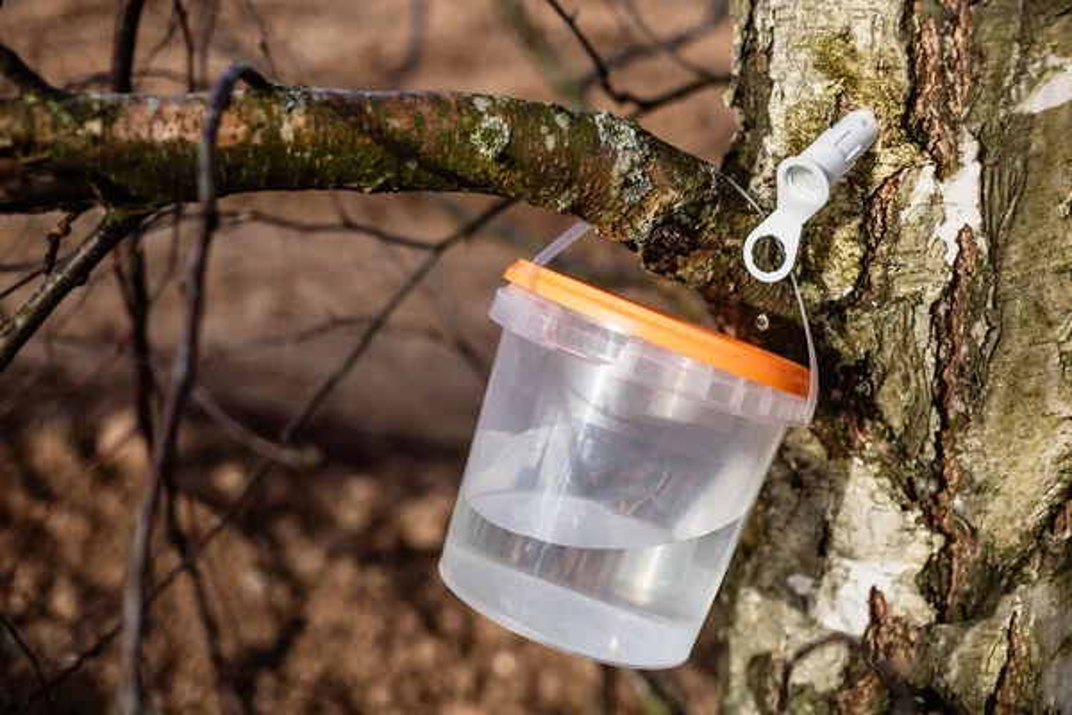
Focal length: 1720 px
- Quick question, how long is the white plastic clamp? Tell me briefly.
- My estimate is 8.0 cm.
- Looking at the picture, what's the actual width of the plastic bucket? Tell me briefly.
- The plastic bucket: about 14.4 cm.
- Please, the length of the orange lid? Tell me briefly.
- Maybe 12.4 cm.
- Compute the norm of the vector from the plastic bucket located at (611, 469) to the orange lid located at (663, 329). Tell me briefly.
- That's roughly 7.1 cm.
- Which would the camera see as farther away: the thin branch located at (283, 438) or the orange lid? Tell me briefly.
- The thin branch is further.
- 4 cm: is the white plastic clamp wider than that? (yes/no)
- no
